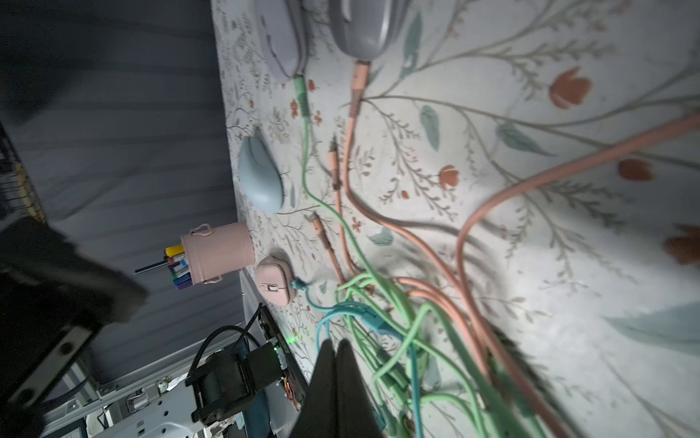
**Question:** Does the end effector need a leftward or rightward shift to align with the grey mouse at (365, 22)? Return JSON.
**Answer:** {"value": "right"}

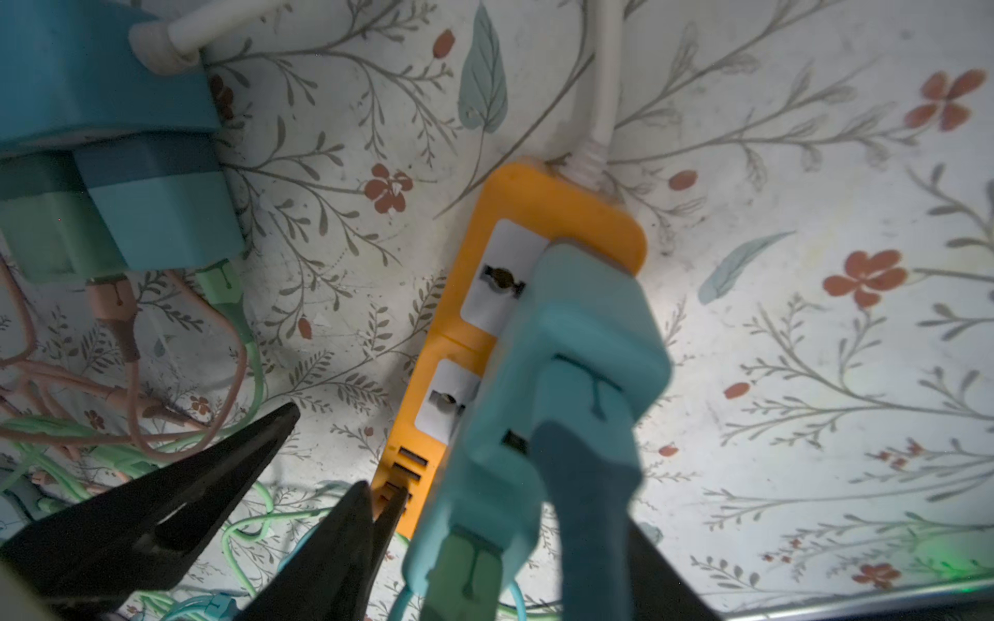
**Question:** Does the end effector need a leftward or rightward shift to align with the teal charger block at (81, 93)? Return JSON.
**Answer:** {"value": "left"}

